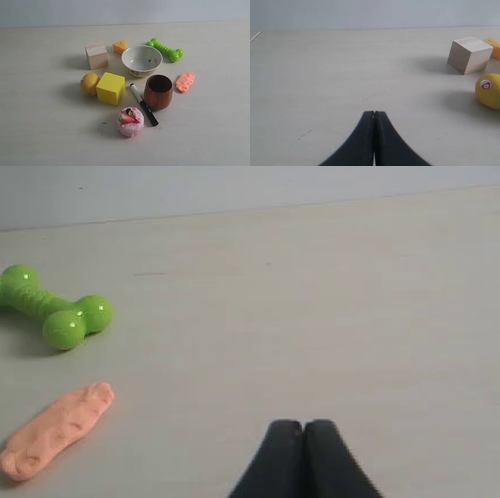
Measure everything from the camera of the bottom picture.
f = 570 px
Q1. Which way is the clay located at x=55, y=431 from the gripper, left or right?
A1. The clay located at x=55, y=431 is positioned to the gripper's left.

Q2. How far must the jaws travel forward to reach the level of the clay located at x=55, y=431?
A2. For the fingertips to be even with the clay located at x=55, y=431, the arm must advance 0.215 metres.

